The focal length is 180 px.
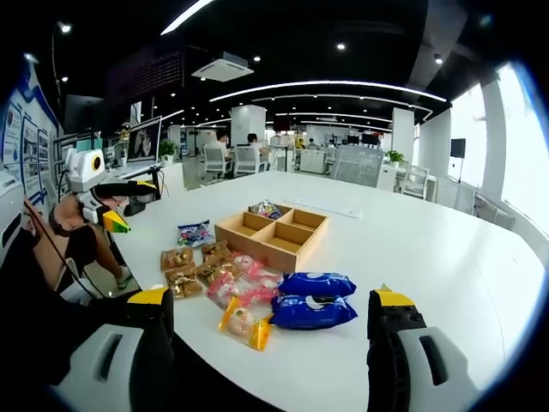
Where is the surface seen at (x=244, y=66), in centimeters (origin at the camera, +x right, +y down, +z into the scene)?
(-48.2, -262.3, 252.5)

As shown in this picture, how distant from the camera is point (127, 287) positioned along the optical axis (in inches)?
38.47

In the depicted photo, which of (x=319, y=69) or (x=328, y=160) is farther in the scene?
(x=328, y=160)

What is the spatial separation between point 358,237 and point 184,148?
5.87 metres

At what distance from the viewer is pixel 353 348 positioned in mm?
162

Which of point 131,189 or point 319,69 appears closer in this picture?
point 131,189

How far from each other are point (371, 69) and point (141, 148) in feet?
13.07

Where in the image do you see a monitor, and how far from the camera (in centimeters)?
[141,140], 73.2 centimeters

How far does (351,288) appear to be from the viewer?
230mm

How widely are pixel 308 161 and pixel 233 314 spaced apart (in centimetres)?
557.3

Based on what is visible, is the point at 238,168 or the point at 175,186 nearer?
the point at 175,186

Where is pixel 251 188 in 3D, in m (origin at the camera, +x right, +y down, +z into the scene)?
(-0.094, -0.102, 0.866)

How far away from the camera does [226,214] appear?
0.56 m

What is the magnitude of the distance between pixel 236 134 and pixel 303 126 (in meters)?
2.15

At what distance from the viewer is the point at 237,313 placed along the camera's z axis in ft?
0.66

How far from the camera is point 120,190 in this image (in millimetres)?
265

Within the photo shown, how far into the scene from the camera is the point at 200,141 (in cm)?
508.2

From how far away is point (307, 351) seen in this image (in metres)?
0.17
